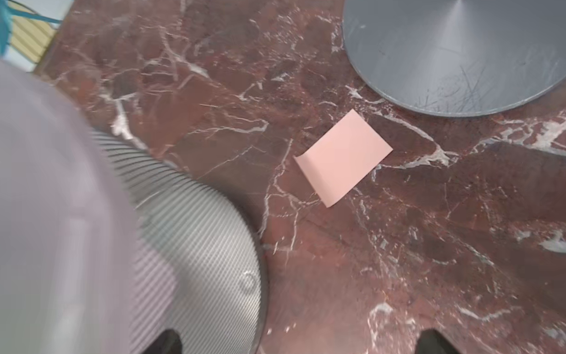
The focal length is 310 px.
Judge whether the spot at pixel (475, 290) lies more than 10 cm away from the camera.
yes
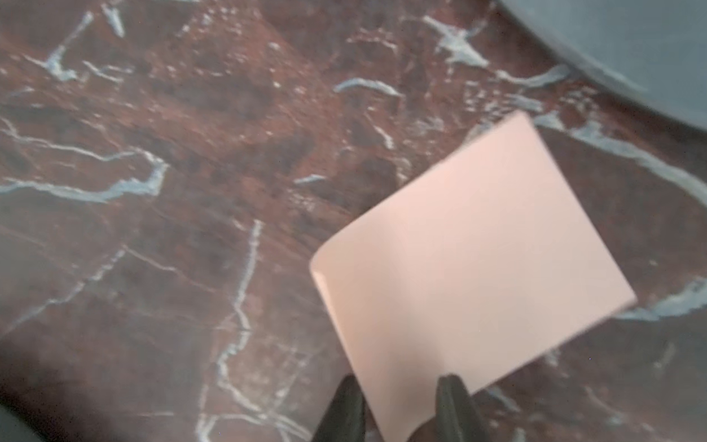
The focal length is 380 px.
Judge whether the spot at pixel (89, 313) lies more than 30 cm away from the camera.
no
